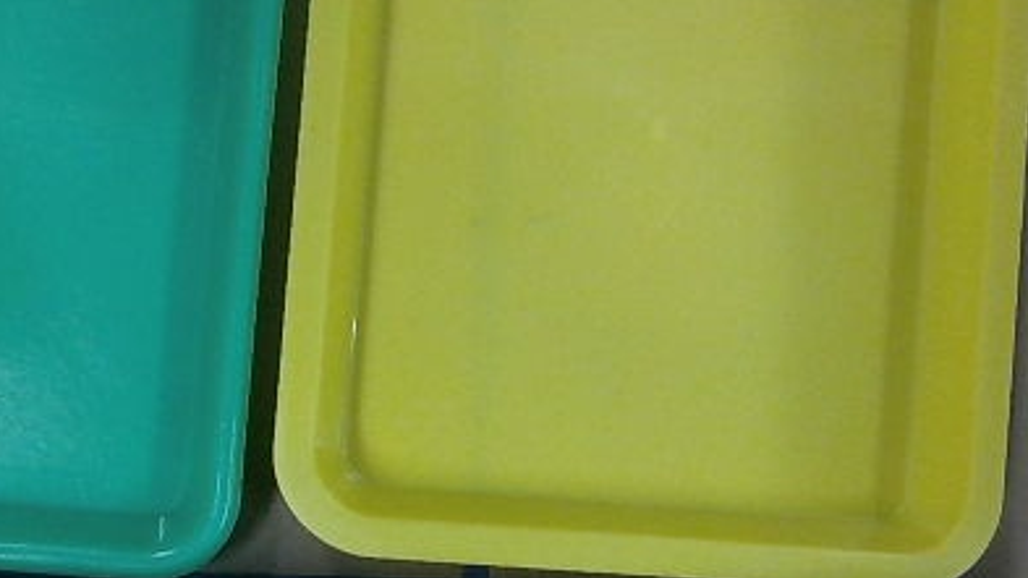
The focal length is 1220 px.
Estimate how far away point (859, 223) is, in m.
0.468
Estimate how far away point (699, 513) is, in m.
0.456
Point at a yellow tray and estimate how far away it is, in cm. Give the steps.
Location: (657, 249)
Edges: (303, 134), (1020, 183)
Size in the image = sqrt((1020 - 303)^2 + (183 - 134)^2) = 719 px
Real size: about 26.1 cm
Distance from the camera = focal length * real size / size in the image = 1220 * 26.1 / 719 = 44.3 cm
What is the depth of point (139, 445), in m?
0.438
